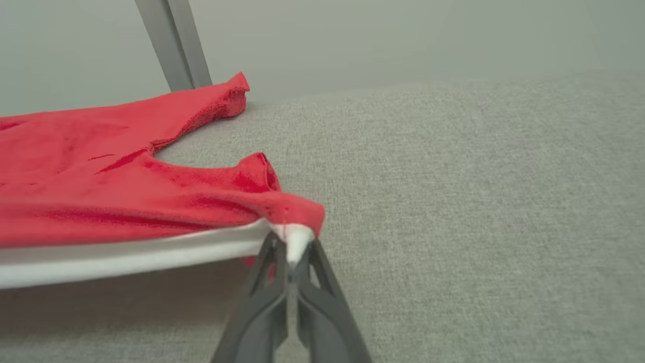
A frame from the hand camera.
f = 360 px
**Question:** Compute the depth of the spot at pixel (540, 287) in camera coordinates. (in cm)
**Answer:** ~15.4 centimeters

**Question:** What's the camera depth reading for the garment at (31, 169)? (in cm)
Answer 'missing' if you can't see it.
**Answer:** ~22.8 centimeters

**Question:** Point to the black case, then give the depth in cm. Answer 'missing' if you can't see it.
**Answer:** missing

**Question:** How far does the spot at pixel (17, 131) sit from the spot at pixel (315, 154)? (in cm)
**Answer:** ~23.2 centimeters

